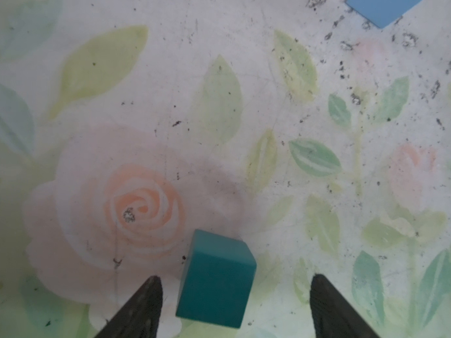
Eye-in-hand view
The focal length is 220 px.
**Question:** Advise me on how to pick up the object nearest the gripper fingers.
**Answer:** Center the open fingers around the block, lower them, and close gently on its opposite sides before lifting.

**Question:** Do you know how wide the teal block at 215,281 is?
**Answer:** Approximately 3.2 cm

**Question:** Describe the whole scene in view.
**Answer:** A teal block sits between two dark gripper fingers on a worn, pale surface printed with pink flowers and green leaves. Part of a flat-looking blue object shows at the top right edge. Small dark scuffs and specks are scattered over the surface.

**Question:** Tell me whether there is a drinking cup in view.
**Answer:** No, there isn't one.

